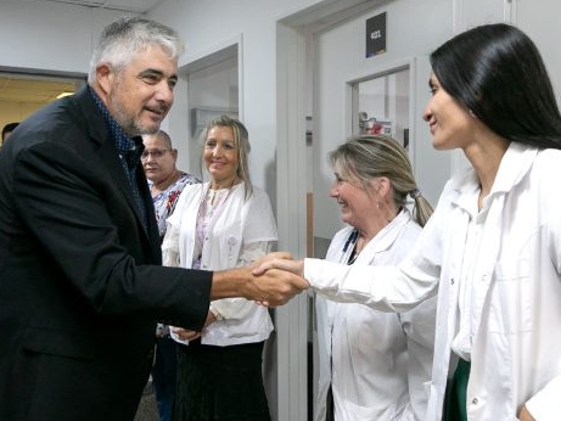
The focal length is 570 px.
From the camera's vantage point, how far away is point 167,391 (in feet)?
10.2

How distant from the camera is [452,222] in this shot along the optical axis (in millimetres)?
1285

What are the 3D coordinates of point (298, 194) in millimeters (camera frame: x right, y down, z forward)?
(86, -75, 2656)

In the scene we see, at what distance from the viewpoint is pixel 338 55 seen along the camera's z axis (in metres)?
2.50

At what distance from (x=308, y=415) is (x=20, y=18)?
10.5 ft

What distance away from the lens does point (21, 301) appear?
1324 mm

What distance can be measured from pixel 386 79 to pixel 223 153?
0.81 meters

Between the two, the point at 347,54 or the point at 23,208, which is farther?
the point at 347,54

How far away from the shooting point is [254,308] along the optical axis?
96.3 inches

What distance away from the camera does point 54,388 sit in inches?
51.3

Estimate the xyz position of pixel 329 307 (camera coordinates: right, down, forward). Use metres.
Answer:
(0.16, 0.31, 1.84)

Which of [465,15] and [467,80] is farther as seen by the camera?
[465,15]

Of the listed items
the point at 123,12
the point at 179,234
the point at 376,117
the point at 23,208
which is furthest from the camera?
the point at 123,12

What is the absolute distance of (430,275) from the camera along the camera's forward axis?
1.44 metres

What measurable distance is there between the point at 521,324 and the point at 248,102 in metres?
2.10

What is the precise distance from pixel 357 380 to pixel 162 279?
2.23ft

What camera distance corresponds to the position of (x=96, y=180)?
133 cm

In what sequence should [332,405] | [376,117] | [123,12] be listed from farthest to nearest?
[123,12] > [376,117] > [332,405]

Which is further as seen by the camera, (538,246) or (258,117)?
(258,117)

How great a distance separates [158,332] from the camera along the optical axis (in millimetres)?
2988

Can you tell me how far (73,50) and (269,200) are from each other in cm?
229

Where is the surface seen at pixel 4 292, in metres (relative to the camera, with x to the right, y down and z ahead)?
(-0.64, 0.19, 1.34)

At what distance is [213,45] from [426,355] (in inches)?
88.4
